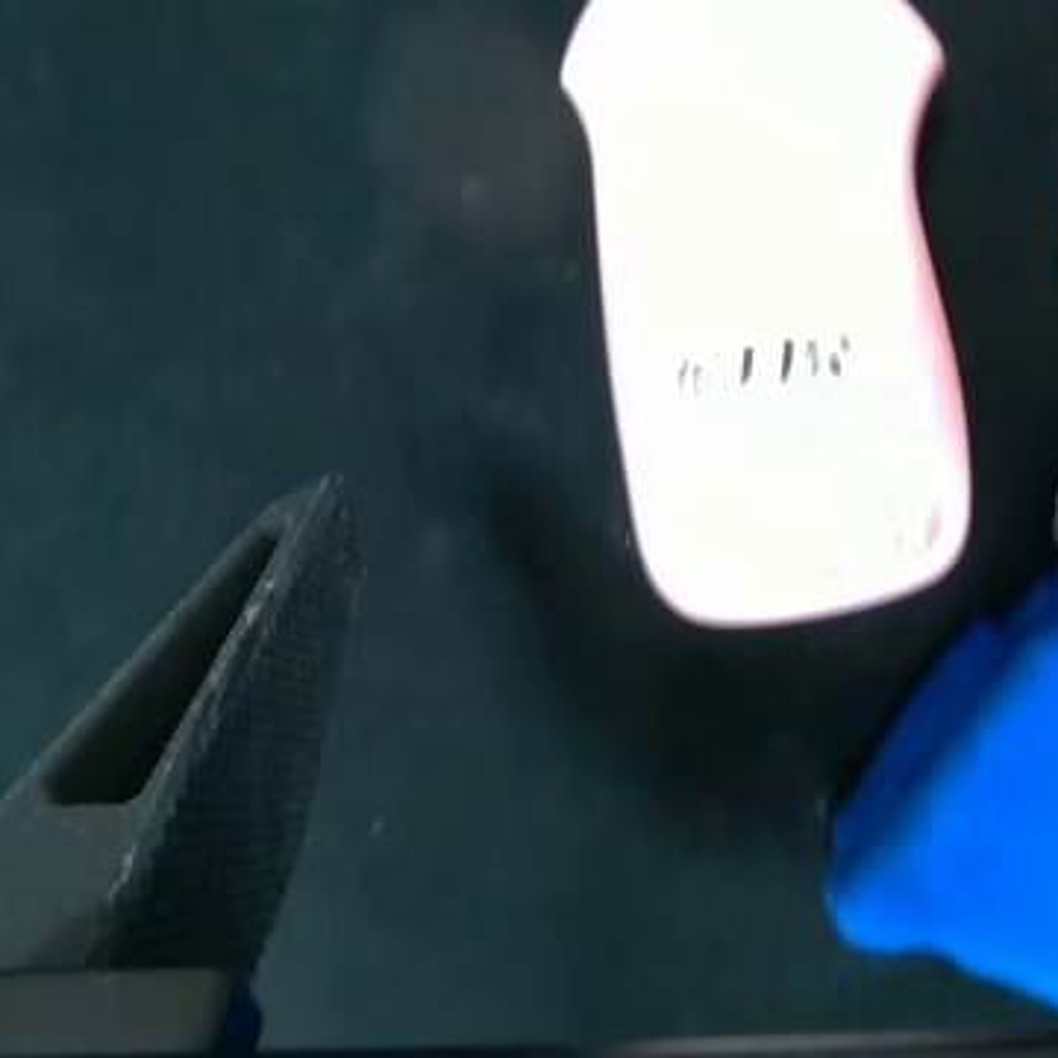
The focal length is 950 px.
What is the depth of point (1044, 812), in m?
0.159
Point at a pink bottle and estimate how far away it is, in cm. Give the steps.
Pixel: (774, 324)
Opposite edges: (604, 319), (939, 296)
Apparent size = sqrt((939 - 604)^2 + (319 - 296)^2) = 336 px
Real size: about 4.7 cm
Depth = focal length * real size / apparent size = 950 * 4.7 / 336 = 13.3 cm
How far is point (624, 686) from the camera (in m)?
0.185
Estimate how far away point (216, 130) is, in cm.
14.4
